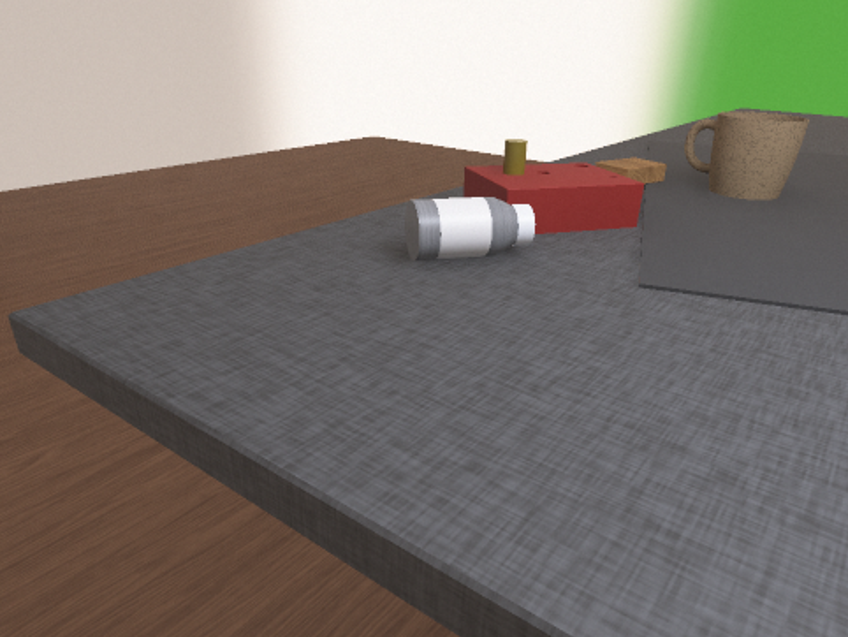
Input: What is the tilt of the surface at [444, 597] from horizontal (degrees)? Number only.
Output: 90
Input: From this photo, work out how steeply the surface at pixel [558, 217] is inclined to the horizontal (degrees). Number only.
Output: 90
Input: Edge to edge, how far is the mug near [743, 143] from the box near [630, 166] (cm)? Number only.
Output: 2.3
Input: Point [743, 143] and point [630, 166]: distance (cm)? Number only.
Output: 11.2
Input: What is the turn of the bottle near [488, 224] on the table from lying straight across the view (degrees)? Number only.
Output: 16
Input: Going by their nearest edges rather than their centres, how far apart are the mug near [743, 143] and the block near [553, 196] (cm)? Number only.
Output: 15.4
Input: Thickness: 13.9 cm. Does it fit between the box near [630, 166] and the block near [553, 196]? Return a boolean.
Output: False
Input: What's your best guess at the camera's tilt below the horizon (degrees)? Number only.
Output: 24
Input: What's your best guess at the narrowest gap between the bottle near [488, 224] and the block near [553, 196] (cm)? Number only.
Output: 2.6
